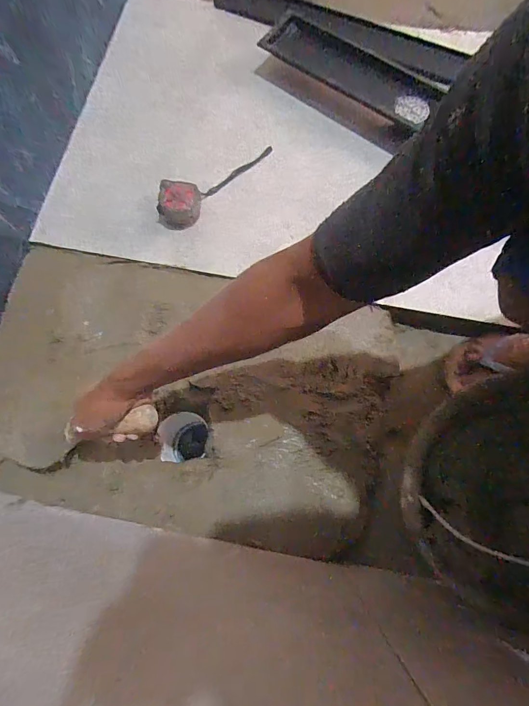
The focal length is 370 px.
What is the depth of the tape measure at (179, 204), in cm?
62.3
